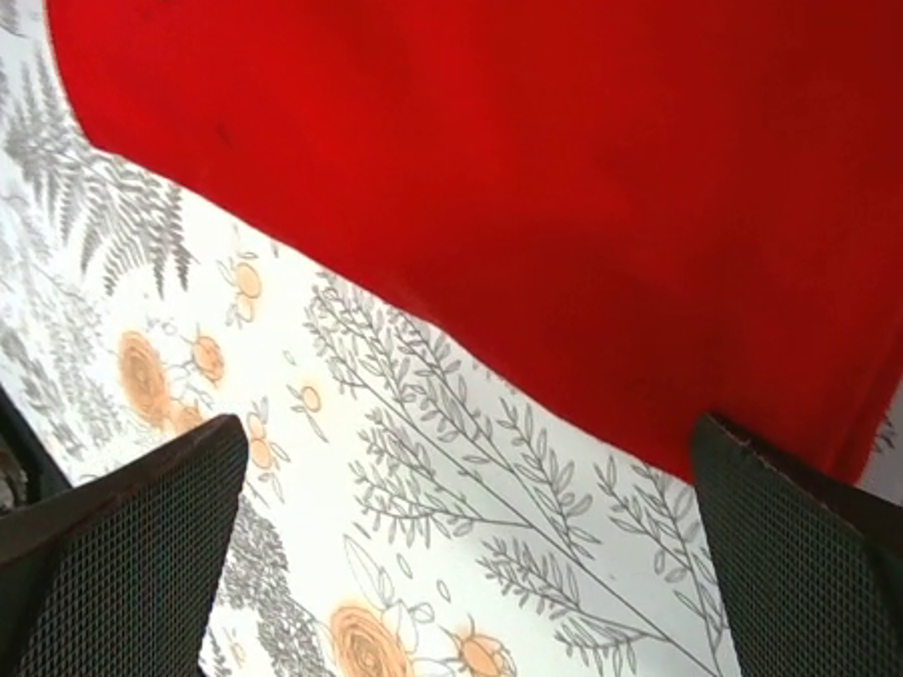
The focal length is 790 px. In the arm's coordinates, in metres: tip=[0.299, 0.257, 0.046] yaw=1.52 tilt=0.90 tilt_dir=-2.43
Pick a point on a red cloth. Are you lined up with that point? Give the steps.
Red cloth: pixel (667, 121)
Spot straight below the gripper: (549, 397)
Error right in the image ~ 0.026 m
Error up in the image ~ 0.057 m
Image right, in the arm's axes = (cos(yaw), sin(yaw)) = (cos(1.52), sin(1.52)) = (0.051, 0.999)
Image up, in the arm's axes = (-sin(yaw), cos(yaw)) = (-0.999, 0.051)
Move = error right * image right + error up * image up = 0.026 * (0.051, 0.999) + 0.057 * (-0.999, 0.051) = (-0.056, 0.029) m
Target = tip + move = (0.299, 0.257) + (-0.056, 0.029) = (0.243, 0.286) m
Distance to move = sqrt((-0.056)**2 + 0.029**2) = 0.063 m
Lined up (within 0.02 m)? 0.063 >= 0.02, so no
